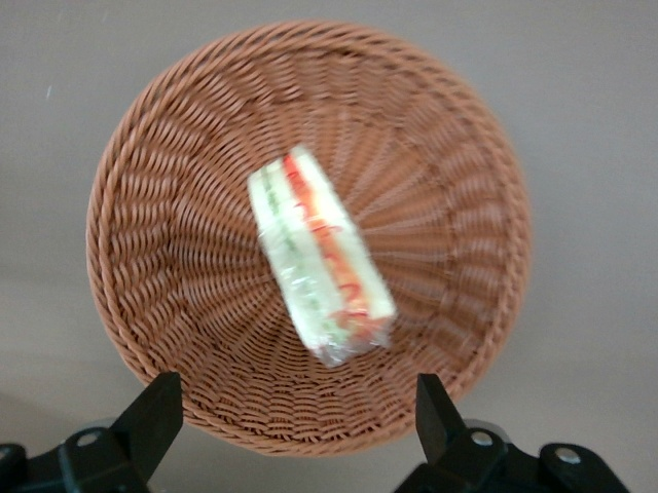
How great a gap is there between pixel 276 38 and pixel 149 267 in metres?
0.180

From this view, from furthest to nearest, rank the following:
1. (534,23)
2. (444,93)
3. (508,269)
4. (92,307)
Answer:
(92,307) > (534,23) > (508,269) > (444,93)

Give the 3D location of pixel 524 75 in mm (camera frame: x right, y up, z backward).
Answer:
(145, 132, -297)

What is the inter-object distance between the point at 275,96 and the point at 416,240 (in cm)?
14.7

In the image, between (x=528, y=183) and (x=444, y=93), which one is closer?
(x=444, y=93)

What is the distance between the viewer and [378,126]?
292 millimetres

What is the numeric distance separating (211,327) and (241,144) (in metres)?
0.143

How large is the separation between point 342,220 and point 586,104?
22.3cm

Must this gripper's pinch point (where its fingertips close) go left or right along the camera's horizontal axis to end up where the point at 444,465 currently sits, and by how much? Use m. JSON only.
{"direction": "right", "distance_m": 0.038}

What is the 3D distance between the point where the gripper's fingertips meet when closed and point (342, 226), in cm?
9.0

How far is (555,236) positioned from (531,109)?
10.2cm

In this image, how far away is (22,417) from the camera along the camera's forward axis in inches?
13.39

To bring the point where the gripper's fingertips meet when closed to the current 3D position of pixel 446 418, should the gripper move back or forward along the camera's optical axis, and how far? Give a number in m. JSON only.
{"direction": "back", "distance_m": 0.048}

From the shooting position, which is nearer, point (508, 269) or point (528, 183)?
point (508, 269)

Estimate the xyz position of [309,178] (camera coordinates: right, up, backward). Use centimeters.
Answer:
(-1.3, 4.4, -24.1)

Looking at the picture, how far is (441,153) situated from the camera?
28.1 cm

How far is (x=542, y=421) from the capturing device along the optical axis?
34.5 centimetres

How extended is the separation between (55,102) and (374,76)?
9.41 inches

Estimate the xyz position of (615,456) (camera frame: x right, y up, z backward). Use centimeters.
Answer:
(25.1, -18.1, -35.1)

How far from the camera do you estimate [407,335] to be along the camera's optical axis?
31.5cm

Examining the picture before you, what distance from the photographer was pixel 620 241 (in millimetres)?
319

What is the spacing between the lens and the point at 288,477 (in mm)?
352

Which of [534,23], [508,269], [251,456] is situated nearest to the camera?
[508,269]

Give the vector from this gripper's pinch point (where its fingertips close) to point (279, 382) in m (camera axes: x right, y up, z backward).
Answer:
(-0.030, -0.053, -0.156)

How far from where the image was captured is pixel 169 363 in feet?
0.939

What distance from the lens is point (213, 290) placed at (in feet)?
0.998

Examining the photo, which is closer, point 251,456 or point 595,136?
point 595,136
